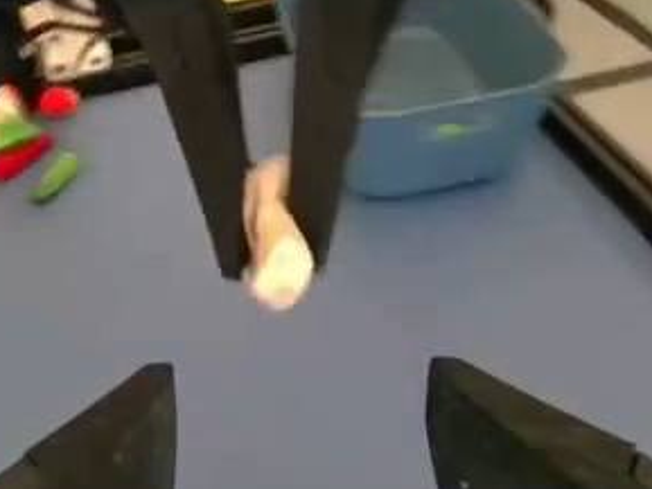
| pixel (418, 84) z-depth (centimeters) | 57.1 |
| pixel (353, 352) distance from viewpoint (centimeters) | 39.9 |
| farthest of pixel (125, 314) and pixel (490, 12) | pixel (490, 12) |
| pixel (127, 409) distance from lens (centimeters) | 8.3 |
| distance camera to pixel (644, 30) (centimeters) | 226.1 |
